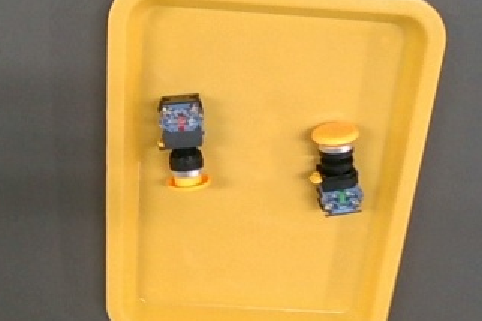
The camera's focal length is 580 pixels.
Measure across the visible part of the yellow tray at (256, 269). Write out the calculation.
True span: about 26.8 cm
Edges: (105, 156), (418, 176)
Span in pixels = sqrt((418 - 105)^2 + (176 - 156)^2) = 314 px
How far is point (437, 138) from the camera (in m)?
0.512
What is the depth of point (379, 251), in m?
0.530
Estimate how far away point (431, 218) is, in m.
0.540
